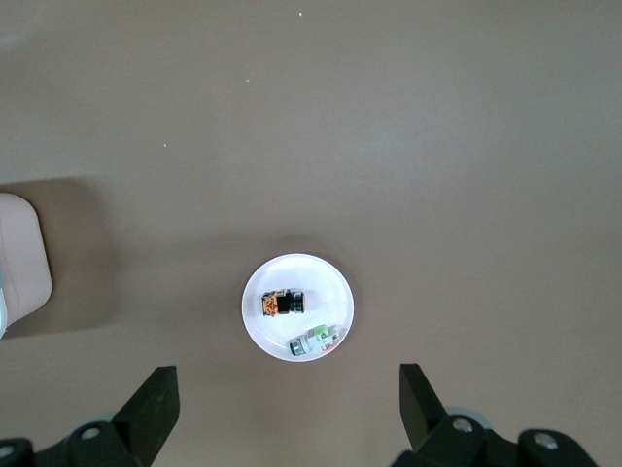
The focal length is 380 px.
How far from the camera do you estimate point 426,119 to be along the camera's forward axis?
0.592m

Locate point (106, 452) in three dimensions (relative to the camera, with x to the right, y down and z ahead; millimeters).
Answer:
(-52, 55, 94)

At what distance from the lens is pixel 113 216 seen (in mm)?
618

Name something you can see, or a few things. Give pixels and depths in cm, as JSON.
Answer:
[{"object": "box", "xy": [19, 263], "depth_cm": 54.5}, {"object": "pink plate", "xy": [316, 282], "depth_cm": 62.6}, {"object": "orange switch", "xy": [283, 304], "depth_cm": 60.3}]

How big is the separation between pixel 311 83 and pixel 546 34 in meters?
0.368

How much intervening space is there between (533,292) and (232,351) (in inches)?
20.48

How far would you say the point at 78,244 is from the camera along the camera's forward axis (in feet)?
2.049

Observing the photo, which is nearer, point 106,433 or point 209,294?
point 106,433

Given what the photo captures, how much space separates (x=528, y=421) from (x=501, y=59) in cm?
61.5

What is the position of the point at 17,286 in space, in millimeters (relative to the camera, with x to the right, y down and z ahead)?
(-423, 74, 534)

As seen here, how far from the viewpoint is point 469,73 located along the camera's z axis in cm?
58.1

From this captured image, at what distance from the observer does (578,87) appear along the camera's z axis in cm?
58.2

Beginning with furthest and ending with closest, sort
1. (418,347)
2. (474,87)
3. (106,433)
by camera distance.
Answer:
1. (418,347)
2. (474,87)
3. (106,433)

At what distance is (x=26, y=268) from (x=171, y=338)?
242 mm

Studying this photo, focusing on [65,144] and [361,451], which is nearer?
[65,144]

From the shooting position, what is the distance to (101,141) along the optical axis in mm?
601

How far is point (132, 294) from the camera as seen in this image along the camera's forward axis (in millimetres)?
636

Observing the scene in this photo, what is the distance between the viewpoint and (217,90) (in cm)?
58.9
